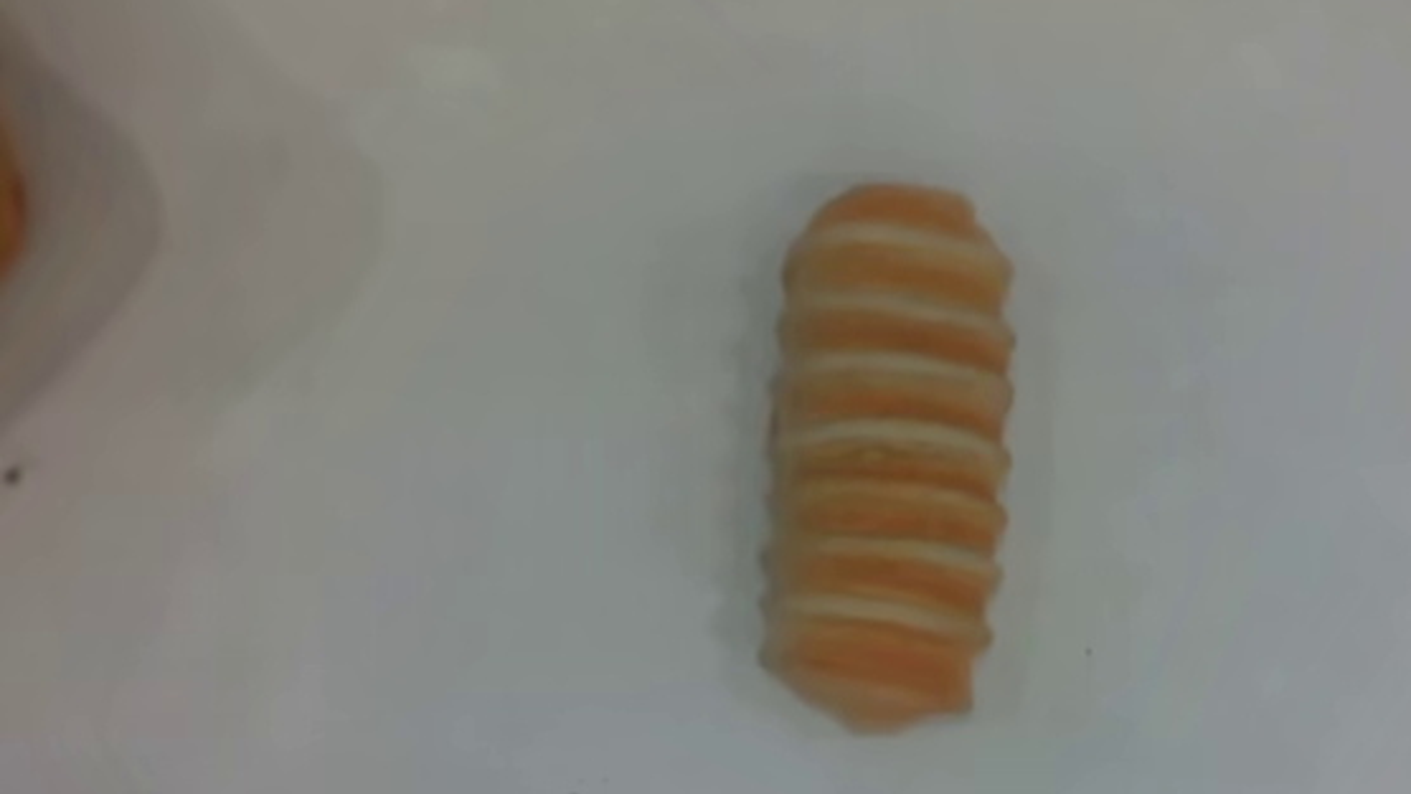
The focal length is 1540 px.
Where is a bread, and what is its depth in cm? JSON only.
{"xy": [894, 333], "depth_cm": 40.2}
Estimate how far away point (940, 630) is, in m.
0.383
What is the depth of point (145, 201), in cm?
45.2
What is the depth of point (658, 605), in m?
0.422
